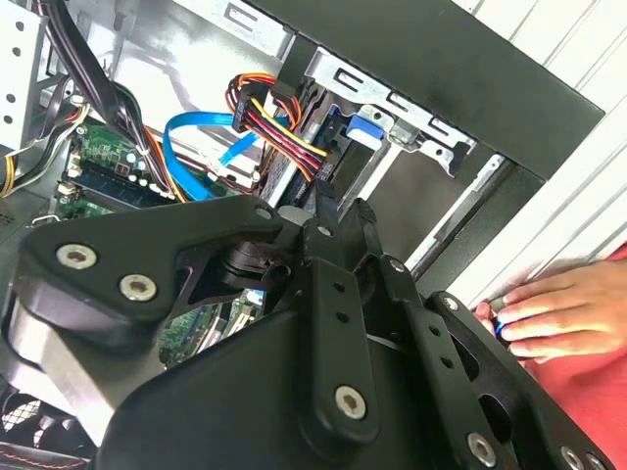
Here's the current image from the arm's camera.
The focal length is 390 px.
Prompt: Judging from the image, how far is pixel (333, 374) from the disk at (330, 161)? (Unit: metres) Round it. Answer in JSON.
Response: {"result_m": 0.13}

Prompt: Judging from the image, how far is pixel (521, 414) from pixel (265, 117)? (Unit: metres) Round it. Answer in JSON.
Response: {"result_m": 0.15}

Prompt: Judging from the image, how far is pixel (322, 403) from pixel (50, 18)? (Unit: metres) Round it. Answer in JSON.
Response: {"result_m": 0.21}

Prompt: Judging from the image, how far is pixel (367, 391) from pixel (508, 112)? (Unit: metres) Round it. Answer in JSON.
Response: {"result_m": 0.14}

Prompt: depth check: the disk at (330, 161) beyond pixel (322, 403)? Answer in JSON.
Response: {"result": true}

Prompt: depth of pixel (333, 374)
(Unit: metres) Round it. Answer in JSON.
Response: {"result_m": 0.07}

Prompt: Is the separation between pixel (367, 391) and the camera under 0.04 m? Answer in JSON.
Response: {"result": false}

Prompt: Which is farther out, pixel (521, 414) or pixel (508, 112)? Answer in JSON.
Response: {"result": "pixel (508, 112)"}

